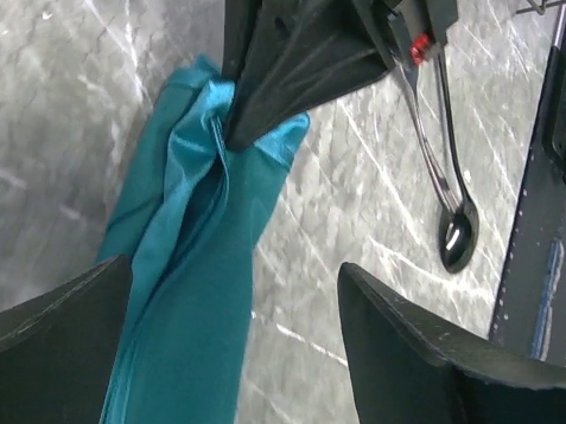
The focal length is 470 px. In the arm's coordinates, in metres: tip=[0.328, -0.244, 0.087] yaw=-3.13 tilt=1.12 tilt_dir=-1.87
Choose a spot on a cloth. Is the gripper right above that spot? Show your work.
Cloth: pixel (196, 203)
Where the gripper would land: (172, 275)
Gap right in the image ~ 0.008 m
Gap up in the image ~ 0.031 m
Image right, in the arm's axes = (cos(yaw), sin(yaw)) = (cos(-3.13), sin(-3.13)) = (-1.000, -0.012)
Image up, in the arm's axes = (-sin(yaw), cos(yaw)) = (0.012, -1.000)
Move = gap right * image right + gap up * image up = 0.008 * (-1.000, -0.012) + 0.031 * (0.012, -1.000) = (-0.008, -0.031) m
New position = tip + move = (0.328, -0.244) + (-0.008, -0.031) = (0.320, -0.275) m
Length of the move = sqrt((-0.008)**2 + (-0.031)**2) = 0.032 m
Lined up (within 0.02 m)? 0.032 >= 0.02, so no
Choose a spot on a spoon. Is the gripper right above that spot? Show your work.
Spoon: pixel (457, 229)
Where the gripper would land: (172, 275)
Gap right in the image ~ 0.227 m
Gap up in the image ~ 0.038 m
Image right, in the arm's axes = (cos(yaw), sin(yaw)) = (cos(-3.13), sin(-3.13)) = (-1.000, -0.012)
Image up, in the arm's axes = (-sin(yaw), cos(yaw)) = (0.012, -1.000)
Move = gap right * image right + gap up * image up = 0.227 * (-1.000, -0.012) + 0.038 * (0.012, -1.000) = (-0.227, -0.041) m
New position = tip + move = (0.328, -0.244) + (-0.227, -0.041) = (0.101, -0.285) m
Length of the move = sqrt((-0.227)**2 + (-0.041)**2) = 0.231 m
Lined up (within 0.02 m)? 0.231 >= 0.02, so no
